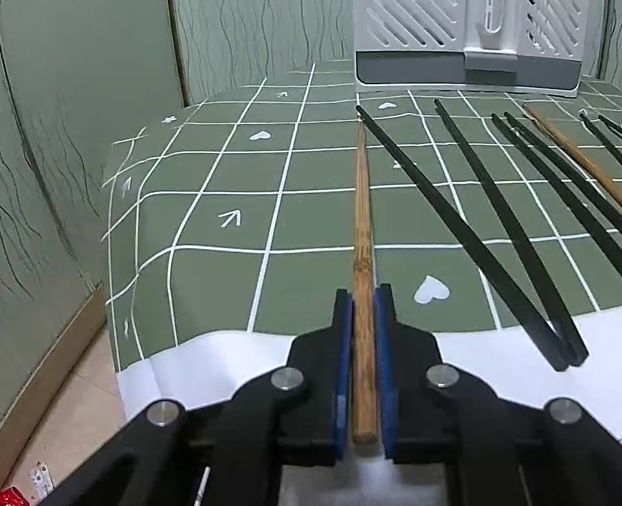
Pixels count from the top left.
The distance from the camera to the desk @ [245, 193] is 22.6 cm.
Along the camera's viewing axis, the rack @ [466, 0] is 28.0 cm out.
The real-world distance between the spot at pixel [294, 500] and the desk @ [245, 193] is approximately 16.6 cm.
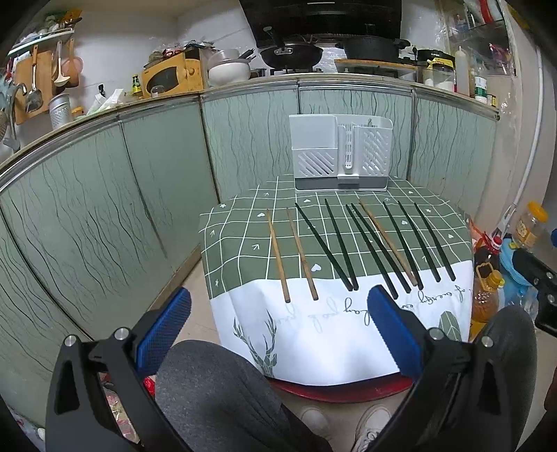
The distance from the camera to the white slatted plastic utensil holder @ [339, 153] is 45.6 cm.
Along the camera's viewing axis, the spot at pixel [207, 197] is 101.4 cm out.
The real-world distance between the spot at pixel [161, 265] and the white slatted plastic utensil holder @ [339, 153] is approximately 73.2 cm.
